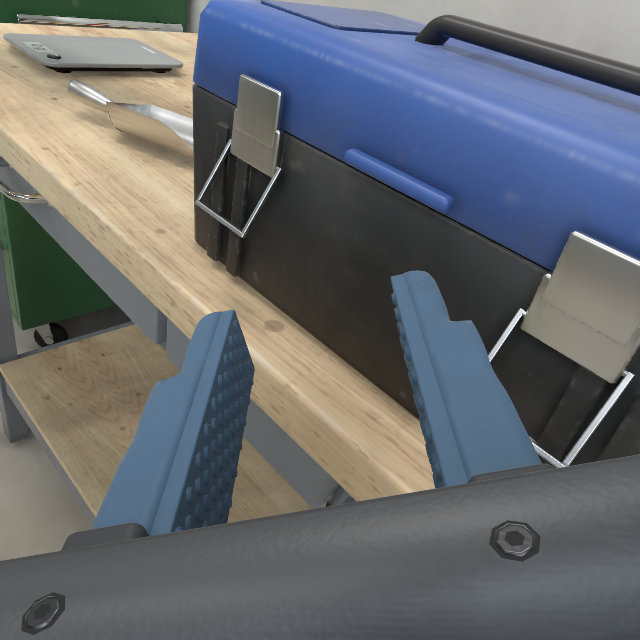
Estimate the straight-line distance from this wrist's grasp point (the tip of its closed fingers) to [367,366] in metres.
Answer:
0.20

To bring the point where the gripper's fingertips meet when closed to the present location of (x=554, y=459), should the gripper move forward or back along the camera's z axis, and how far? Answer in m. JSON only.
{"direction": "forward", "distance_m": 0.086}

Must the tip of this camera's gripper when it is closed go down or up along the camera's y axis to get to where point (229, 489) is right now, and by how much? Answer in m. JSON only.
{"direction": "down", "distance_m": 0.034}

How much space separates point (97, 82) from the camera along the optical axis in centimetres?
79.4

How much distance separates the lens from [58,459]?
106.6 cm

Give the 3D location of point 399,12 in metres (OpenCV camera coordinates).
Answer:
(0.134, -0.519, 0.963)

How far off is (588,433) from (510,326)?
55 millimetres

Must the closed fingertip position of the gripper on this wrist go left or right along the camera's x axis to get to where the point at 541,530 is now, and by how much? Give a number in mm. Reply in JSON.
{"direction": "right", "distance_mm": 22}

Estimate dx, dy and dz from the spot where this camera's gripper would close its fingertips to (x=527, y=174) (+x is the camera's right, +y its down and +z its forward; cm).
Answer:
(8.8, -6.3, 8.9)

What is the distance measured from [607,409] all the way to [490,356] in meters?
0.05

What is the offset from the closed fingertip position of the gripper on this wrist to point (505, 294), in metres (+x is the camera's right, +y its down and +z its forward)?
(0.086, -0.013, 0.112)

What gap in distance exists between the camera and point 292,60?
1.060 feet

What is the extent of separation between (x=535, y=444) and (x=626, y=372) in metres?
0.05

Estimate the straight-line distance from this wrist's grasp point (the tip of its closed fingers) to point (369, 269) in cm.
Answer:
17.7

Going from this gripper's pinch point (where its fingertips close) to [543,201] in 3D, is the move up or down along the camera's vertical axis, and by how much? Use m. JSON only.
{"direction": "up", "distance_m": 0.051}

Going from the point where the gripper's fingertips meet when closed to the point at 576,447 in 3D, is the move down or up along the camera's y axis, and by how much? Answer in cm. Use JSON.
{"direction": "down", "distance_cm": 5.1}

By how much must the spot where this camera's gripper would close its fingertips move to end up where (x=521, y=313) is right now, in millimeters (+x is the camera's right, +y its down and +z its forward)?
(91, -4, 104)

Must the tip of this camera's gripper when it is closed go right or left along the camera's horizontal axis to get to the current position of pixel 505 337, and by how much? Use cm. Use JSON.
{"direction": "right", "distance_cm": 8.4}

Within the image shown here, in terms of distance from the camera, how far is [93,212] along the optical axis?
1.588ft

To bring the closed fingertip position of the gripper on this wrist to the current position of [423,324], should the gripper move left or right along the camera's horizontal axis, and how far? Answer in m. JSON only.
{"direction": "right", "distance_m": 0.022}
